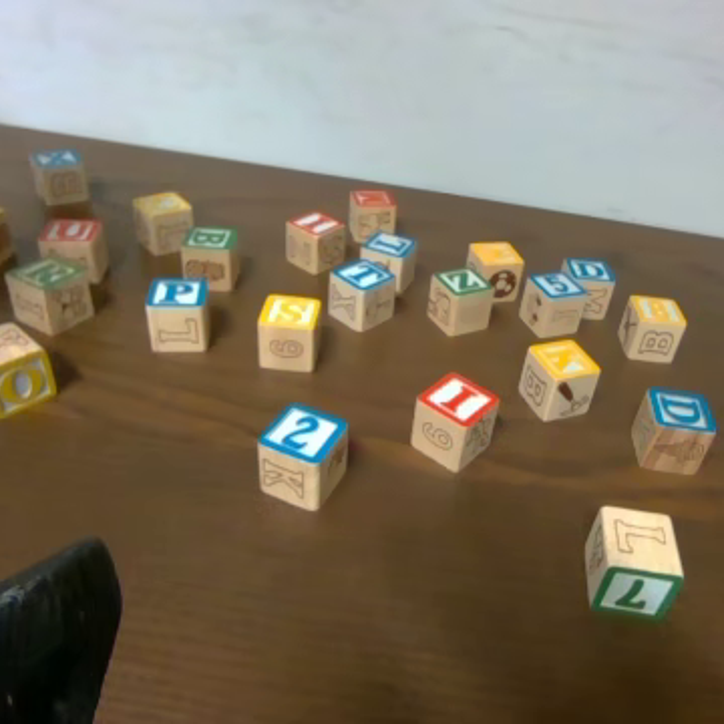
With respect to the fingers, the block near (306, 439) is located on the left.
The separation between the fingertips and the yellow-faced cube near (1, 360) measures 28.4cm.
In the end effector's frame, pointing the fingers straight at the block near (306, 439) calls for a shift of 5.8cm left and 7.6cm down.
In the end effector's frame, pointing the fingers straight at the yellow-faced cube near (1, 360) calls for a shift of 20.1cm left and 5.2cm down.
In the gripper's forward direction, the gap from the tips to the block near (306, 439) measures 16.7cm.
